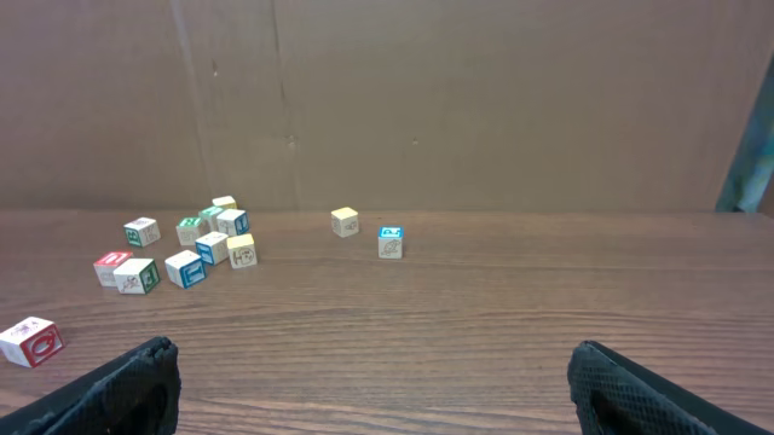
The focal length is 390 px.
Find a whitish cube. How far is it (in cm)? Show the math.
Location: (186, 271)
Edges: (169, 276), (202, 261)
Apparent size = sqrt((202 - 169)^2 + (276 - 261)^2) = 36 px
Physical size: about 4.0 cm
Depth = focal length * physical size / apparent size = 390 * 4.0 / 36 = 43.3 cm
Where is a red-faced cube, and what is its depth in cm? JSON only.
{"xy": [30, 342], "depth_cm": 34.0}
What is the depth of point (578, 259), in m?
0.481
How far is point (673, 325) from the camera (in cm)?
36.8
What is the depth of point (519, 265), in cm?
47.3
